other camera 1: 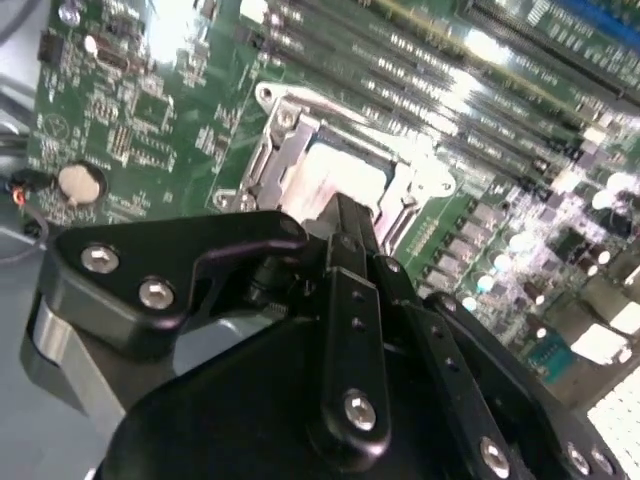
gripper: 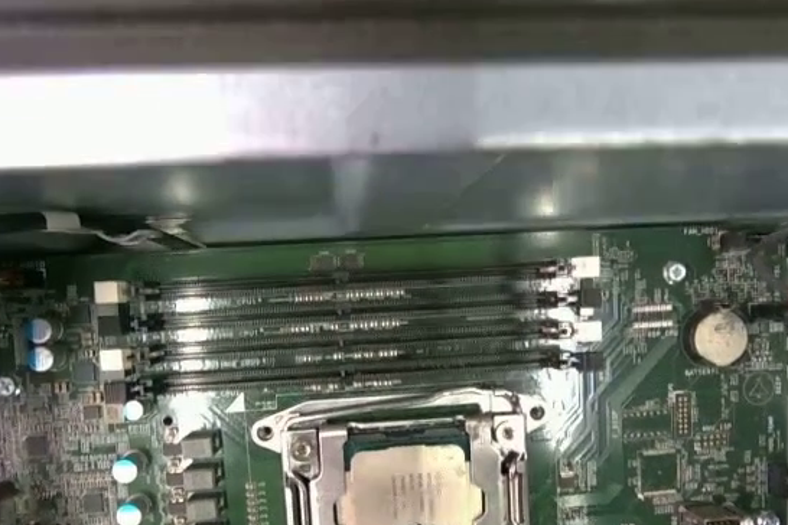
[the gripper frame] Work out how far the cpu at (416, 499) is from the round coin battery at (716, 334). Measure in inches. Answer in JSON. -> {"estimate_in": 4.8}
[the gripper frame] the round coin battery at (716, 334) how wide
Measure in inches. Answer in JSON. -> {"estimate_in": 0.9}
